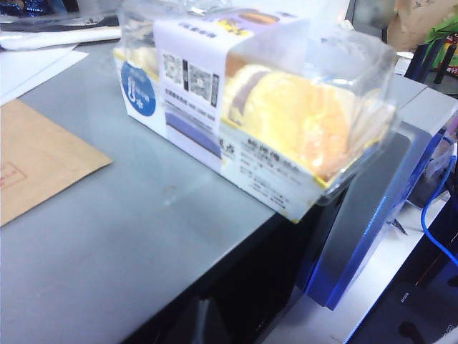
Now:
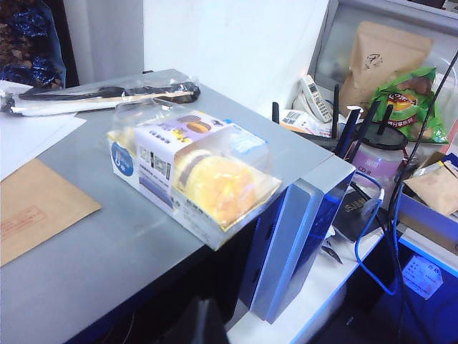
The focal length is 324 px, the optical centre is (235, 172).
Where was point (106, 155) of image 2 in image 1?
[116, 90]
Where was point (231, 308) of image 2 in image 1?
[287, 296]
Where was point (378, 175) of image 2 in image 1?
hidden
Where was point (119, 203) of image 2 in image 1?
[137, 156]
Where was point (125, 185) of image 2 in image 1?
[145, 131]
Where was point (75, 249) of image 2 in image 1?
[71, 225]
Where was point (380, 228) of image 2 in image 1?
[446, 192]
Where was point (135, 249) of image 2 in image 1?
[167, 224]
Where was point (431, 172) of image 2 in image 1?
out of view
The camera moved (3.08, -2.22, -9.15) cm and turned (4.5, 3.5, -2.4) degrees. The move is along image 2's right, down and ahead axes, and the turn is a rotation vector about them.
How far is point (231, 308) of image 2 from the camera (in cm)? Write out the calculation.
Same point in image 1: (287, 296)
Lens distortion: small
With the camera's turn undone = (287, 296) rotated by (-4.5, -3.5, 2.4) degrees = (262, 327)
Shift in x = 262 - 231 = 31 px
Pixels from centre = 262 - 235 = 27 px
Depth = (focal length * move right - pixels from centre * move ahead) / shift = (324 * 3.08 - 27 * (-9.15)) / 31 = (997.92 - (-247.05)) / 31 = 1244.97 / 31 = 40.2 cm
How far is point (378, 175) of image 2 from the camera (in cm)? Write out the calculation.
Same point in image 1: hidden, so can't triangulate
Depth ≈ 79.1 cm
